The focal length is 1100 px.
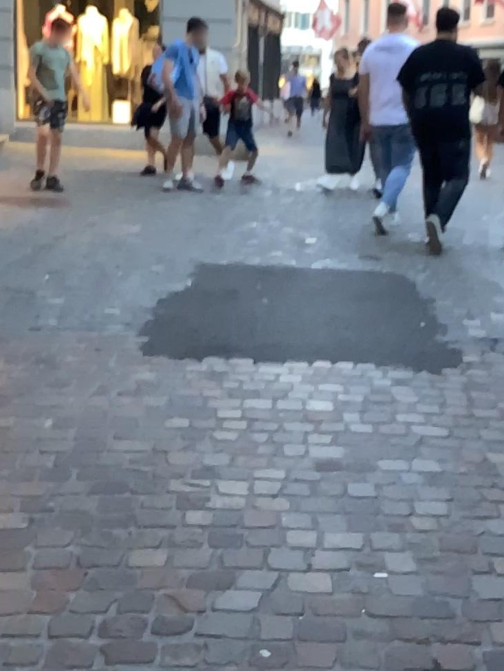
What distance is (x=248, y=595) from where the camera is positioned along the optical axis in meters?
2.62

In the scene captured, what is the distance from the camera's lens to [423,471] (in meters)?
3.43

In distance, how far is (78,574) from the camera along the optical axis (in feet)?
8.90

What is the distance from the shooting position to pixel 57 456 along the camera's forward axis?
3.50m

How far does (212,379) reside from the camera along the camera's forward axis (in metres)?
4.33

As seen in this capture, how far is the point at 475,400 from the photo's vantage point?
4.17 meters
